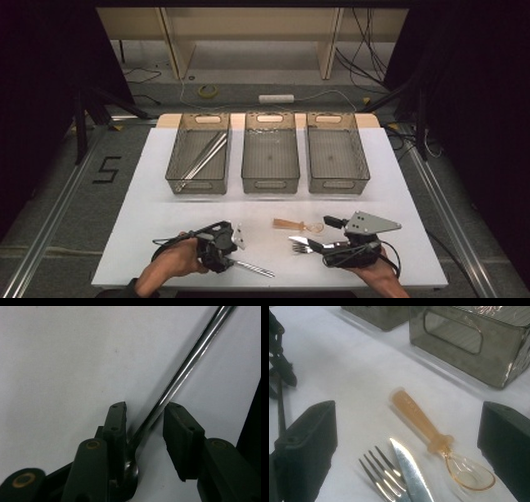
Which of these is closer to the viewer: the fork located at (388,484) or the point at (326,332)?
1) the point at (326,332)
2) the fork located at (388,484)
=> 2) the fork located at (388,484)
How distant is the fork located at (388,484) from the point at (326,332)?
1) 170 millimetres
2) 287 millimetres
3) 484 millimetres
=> 2) 287 millimetres
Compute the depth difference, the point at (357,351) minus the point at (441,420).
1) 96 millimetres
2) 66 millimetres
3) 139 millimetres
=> 1) 96 millimetres
